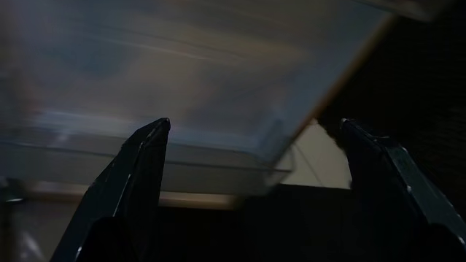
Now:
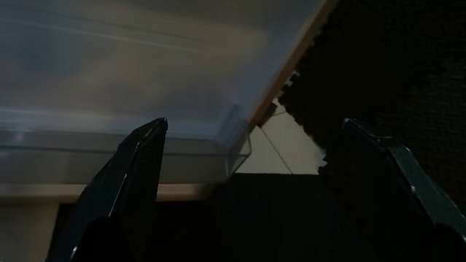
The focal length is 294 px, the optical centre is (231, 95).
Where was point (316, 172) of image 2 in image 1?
[348, 187]
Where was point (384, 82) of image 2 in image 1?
[425, 99]
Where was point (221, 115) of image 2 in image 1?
[263, 129]
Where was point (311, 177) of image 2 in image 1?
[342, 191]
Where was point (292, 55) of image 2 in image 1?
[341, 75]
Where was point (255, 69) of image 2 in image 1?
[301, 87]
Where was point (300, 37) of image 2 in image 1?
[352, 58]
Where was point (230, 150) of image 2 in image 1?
[270, 165]
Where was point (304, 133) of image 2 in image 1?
[336, 146]
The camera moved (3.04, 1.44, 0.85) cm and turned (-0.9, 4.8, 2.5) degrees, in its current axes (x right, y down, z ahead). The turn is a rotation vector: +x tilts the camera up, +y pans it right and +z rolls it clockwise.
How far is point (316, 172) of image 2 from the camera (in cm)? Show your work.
Match in image 1: (348, 187)
Lens distortion: small
With the camera's turn undone = (348, 187) rotated by (0.9, -4.8, -2.5) degrees = (323, 175)
Disparity in x = 323 − 316 = 7 px, too small to triangulate
Depth ≈ 96.0 cm
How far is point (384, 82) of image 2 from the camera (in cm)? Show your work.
Match in image 1: (425, 99)
Lens distortion: small
With the camera's turn undone = (425, 99) rotated by (0.9, -4.8, -2.5) degrees = (391, 87)
Disparity in x = 391 − 384 = 7 px, too small to triangulate
Depth ≈ 90.5 cm
